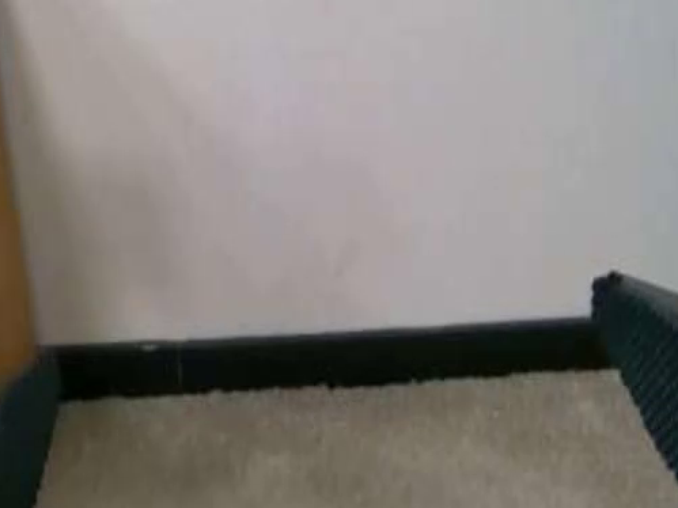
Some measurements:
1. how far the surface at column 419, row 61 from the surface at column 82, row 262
37.8 cm.
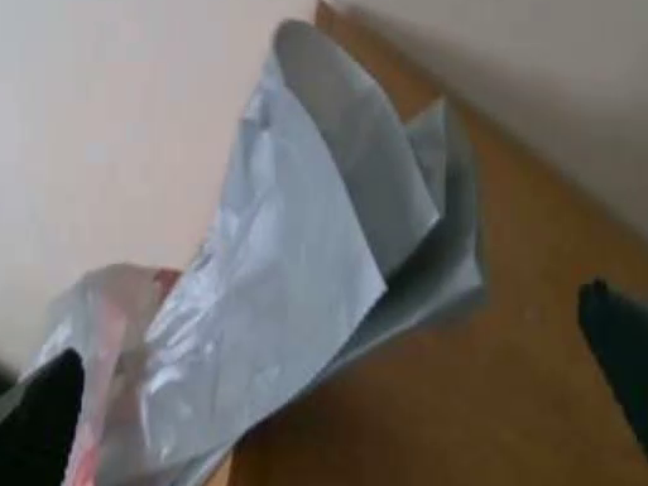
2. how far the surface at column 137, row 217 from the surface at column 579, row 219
36.8 cm.
